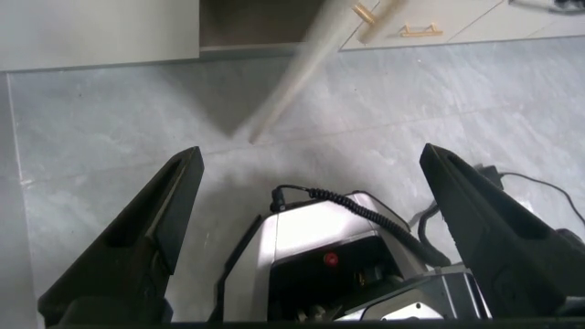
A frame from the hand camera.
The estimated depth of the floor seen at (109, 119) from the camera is 738 mm.
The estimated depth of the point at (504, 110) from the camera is 1176 mm.
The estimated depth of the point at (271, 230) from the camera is 576 mm.
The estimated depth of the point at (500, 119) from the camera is 1163 mm.
